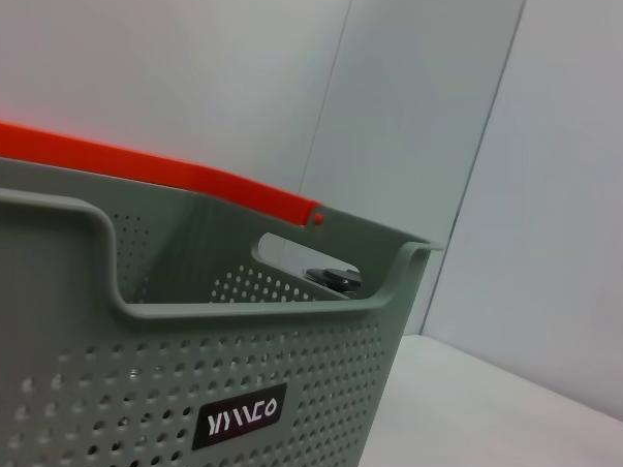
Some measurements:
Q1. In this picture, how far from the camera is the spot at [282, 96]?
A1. 627 mm

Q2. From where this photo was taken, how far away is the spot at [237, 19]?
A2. 559 mm

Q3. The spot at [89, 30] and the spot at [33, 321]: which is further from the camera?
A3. the spot at [89, 30]

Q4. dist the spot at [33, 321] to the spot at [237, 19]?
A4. 417 mm

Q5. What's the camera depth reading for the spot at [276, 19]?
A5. 590 mm

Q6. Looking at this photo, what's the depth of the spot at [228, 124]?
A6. 587 mm

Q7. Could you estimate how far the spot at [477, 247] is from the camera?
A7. 953 mm

